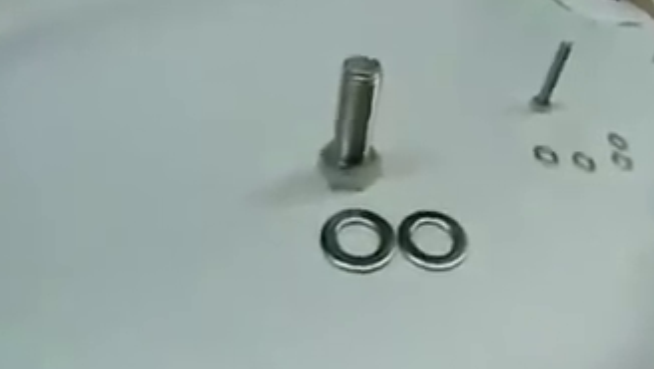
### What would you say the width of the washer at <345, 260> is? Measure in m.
0.037 metres.

